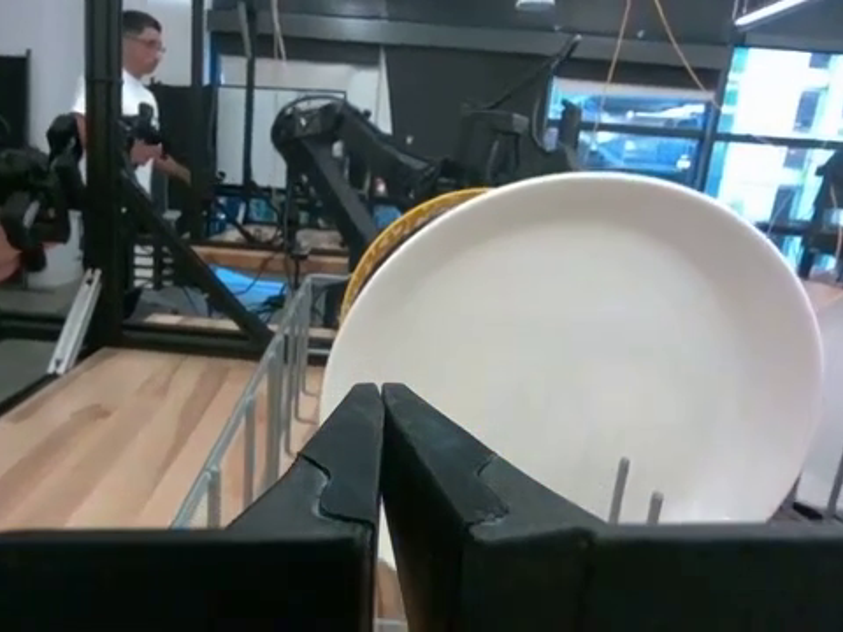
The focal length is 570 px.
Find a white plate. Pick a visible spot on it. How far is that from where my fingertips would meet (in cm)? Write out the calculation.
Where the fingertips would meet: pixel (398, 408), depth ≈ 10.9 cm
White plate: pixel (587, 313), depth ≈ 26.3 cm
Ahead = object depth - fingertip depth = 26.3 - 10.9 = 15.4 cm
Right of the fingertips ≈ 10.2 cm
Down from the fingertips ≈ -1.7 cm
Straight-line distance = √(ahead² + right² + down²) = √(15.4² + 10.2² + (-1.7)²) = 18.5 cm
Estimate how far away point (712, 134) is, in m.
4.199
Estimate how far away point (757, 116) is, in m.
4.123
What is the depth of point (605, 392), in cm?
26.8
